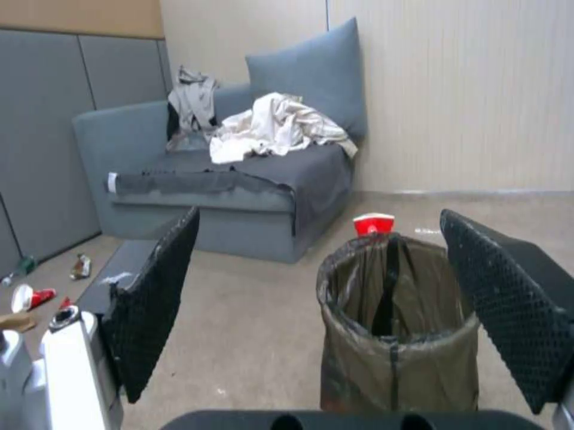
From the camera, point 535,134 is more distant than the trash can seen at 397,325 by seventy centimetres.
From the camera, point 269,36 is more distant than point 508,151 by thirty-eight centimetres.
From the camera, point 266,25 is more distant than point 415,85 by twenty-seven centimetres.
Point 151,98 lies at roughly two hundred one centimetres from the camera.
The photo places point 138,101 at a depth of one hundred ninety-three centimetres.
